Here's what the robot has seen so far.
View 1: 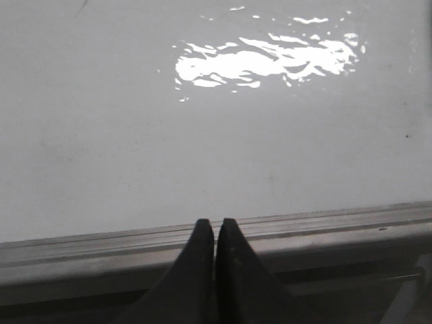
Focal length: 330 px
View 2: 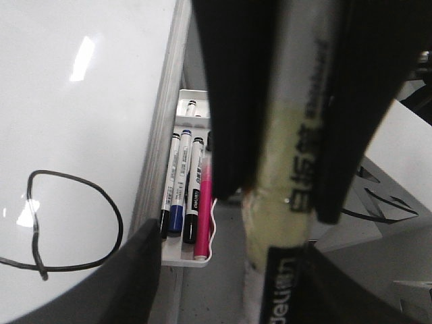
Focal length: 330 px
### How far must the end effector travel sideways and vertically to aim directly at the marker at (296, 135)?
1.8 centimeters to the right / 4.8 centimeters up

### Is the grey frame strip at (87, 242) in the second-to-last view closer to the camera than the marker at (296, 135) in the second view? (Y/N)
N

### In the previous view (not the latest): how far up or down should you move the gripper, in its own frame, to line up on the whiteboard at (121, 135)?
2.0 centimeters up

